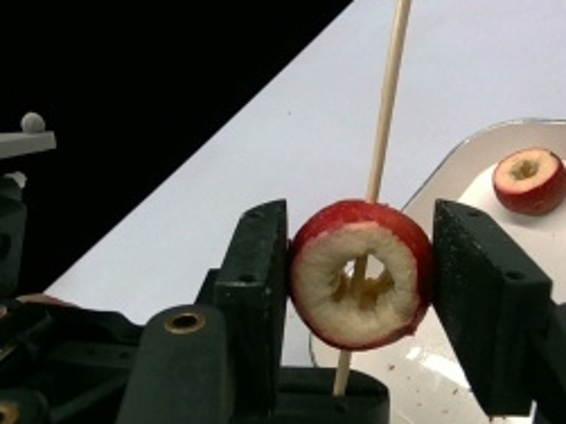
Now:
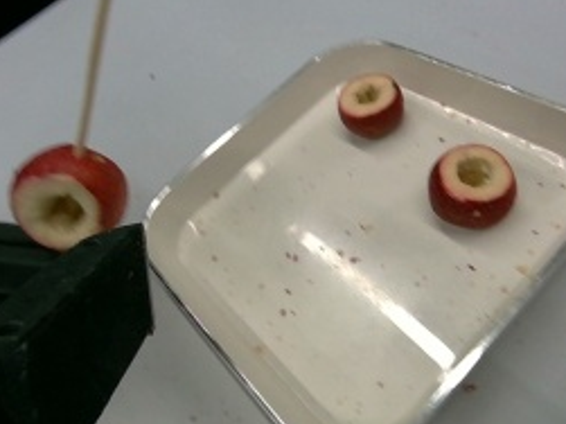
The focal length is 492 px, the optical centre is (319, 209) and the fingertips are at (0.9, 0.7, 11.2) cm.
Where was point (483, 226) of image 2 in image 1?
out of view
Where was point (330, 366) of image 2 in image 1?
out of view
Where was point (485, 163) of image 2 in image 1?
out of view
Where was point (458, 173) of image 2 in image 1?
out of view
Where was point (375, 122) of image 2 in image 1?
[542, 195]
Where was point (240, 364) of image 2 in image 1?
out of view
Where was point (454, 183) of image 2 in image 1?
out of view
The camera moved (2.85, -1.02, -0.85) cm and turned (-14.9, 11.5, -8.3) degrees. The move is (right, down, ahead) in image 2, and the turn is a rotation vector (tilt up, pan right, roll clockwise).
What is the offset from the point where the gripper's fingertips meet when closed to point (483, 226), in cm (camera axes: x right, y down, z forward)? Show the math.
In image 1: out of view, so can't triangulate
Depth by eye ~ 17.6 cm
Right of the camera = (x - centre x) * depth / focal length = (483 - 319) * 17.6 / 492 = 5.9 cm
Down from the camera = (y - centre y) * depth / focal length = (226 - 209) * 17.6 / 492 = 0.6 cm
From the fingertips = (right, down, depth) - fingertips = (5.9, 0.6, 17.6) - (0.9, 0.7, 11.2) = (5.0, -0.1, 6.4) cm
Between the fingers? no
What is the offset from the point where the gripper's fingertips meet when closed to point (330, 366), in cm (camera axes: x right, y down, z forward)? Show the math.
In image 1: out of view, so can't triangulate
Depth by eye ~ 17.0 cm
Right of the camera = (x - centre x) * depth / focal length = (330 - 319) * 17.0 / 492 = 0.4 cm
Down from the camera = (y - centre y) * depth / focal length = (366 - 209) * 17.0 / 492 = 5.4 cm
From the fingertips = (right, down, depth) - fingertips = (0.4, 5.4, 17.0) - (0.9, 0.7, 11.2) = (-0.5, 4.7, 5.8) cm
Between the fingers? no
